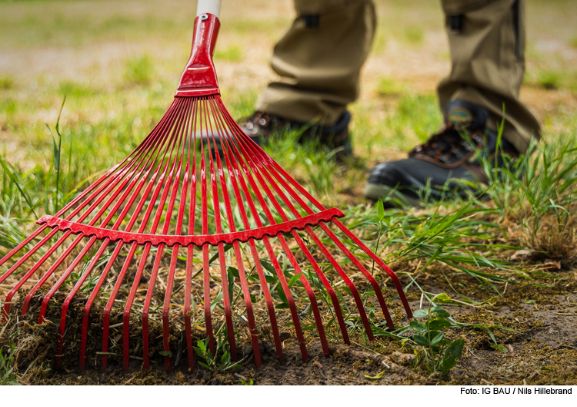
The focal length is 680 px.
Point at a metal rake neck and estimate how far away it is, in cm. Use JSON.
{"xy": [201, 60], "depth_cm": 84.2}
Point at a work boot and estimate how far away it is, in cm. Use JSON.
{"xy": [443, 160], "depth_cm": 110.1}
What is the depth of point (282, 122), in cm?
129.2
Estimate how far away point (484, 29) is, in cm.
109.4
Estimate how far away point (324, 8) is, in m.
1.224
